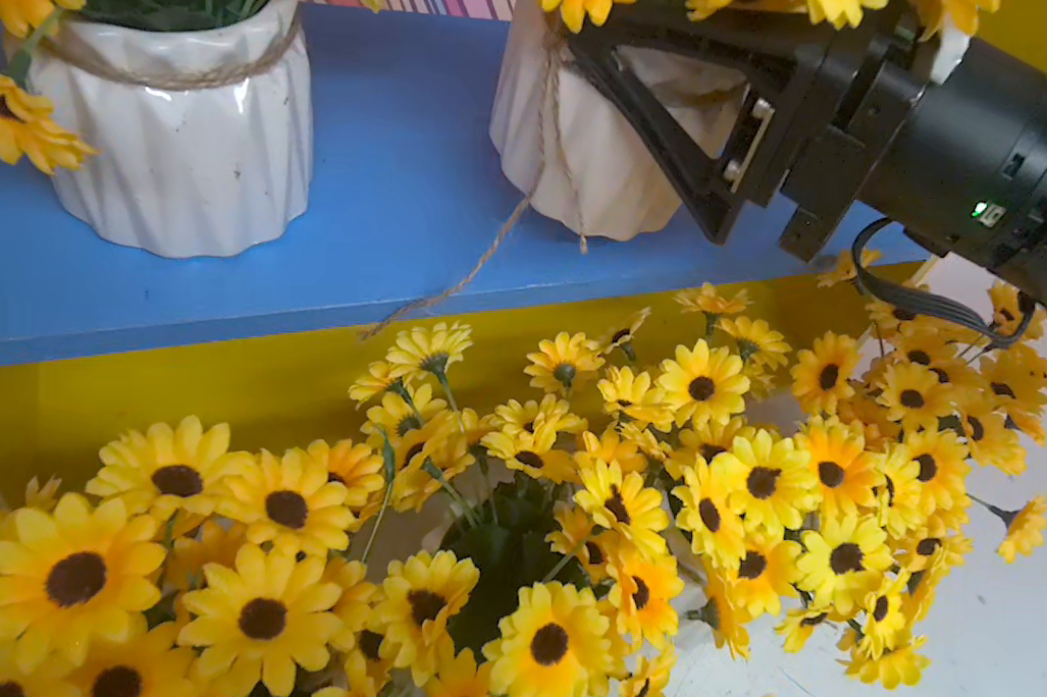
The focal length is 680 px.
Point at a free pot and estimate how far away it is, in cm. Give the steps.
Pixel: (181, 130)
Endpoints: (163, 33), (199, 256)
Apparent size = sqrt((199 - 163)^2 + (256 - 33)^2) = 226 px
Actual size: about 7.5 cm
Distance = focal length * actual size / apparent size = 680 * 7.5 / 226 = 22.6 cm
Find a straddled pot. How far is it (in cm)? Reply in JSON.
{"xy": [564, 141], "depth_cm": 24.6}
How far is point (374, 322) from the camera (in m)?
0.275
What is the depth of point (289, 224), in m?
0.276
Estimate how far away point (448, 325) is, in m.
0.299
